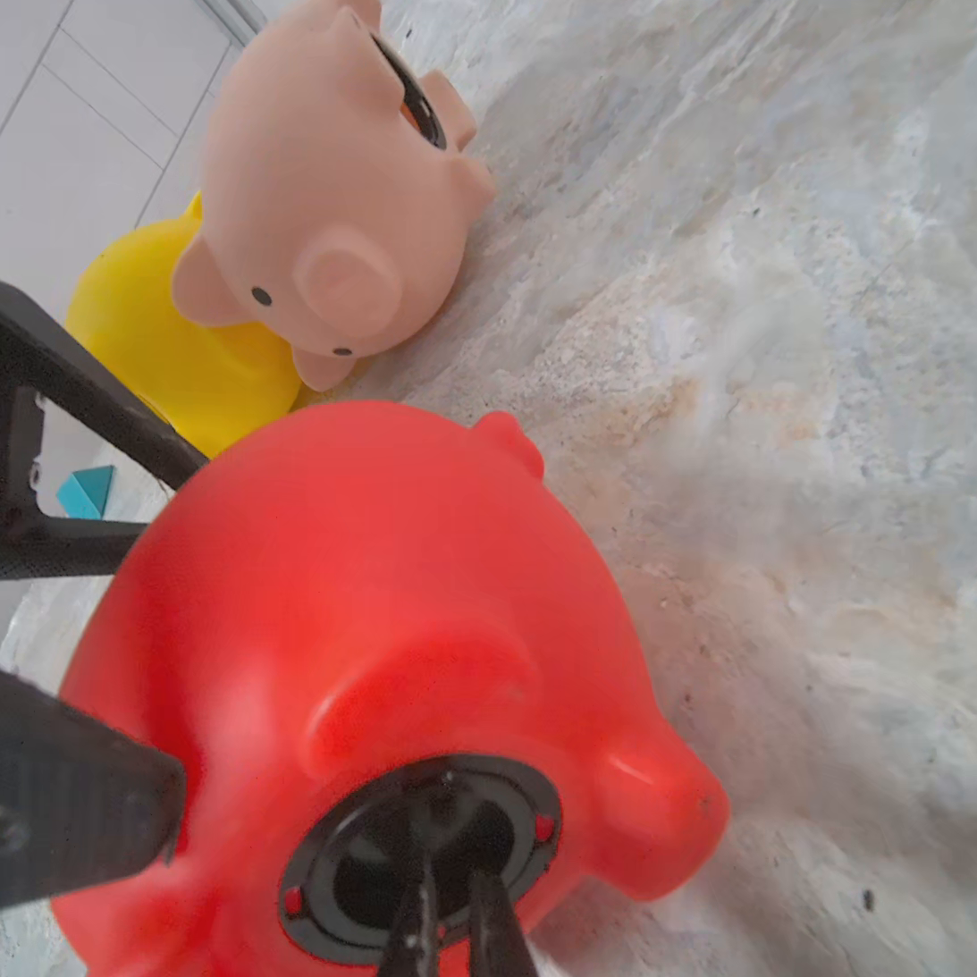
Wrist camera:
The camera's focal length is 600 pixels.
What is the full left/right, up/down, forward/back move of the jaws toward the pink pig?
The pink pig is 38 mm left, 101 mm up and 170 mm forward.
